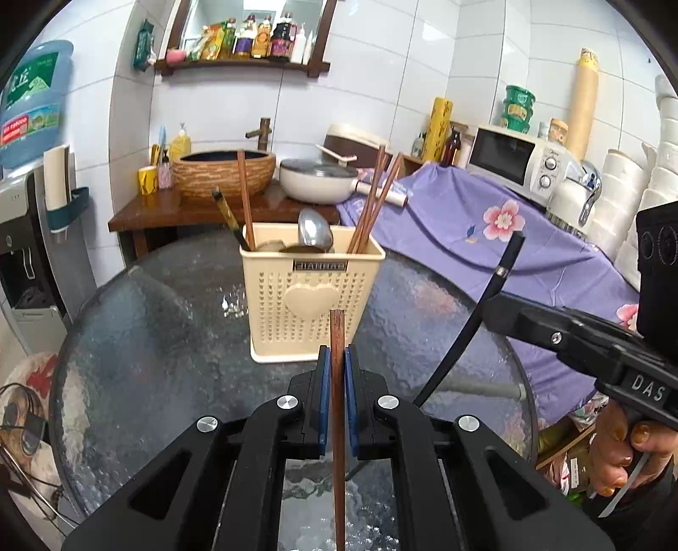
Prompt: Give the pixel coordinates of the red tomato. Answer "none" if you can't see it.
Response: none

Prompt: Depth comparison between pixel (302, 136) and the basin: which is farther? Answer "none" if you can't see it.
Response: pixel (302, 136)

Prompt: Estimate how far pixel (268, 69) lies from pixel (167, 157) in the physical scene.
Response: 0.57 m

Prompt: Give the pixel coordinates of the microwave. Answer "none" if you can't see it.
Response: (514, 159)

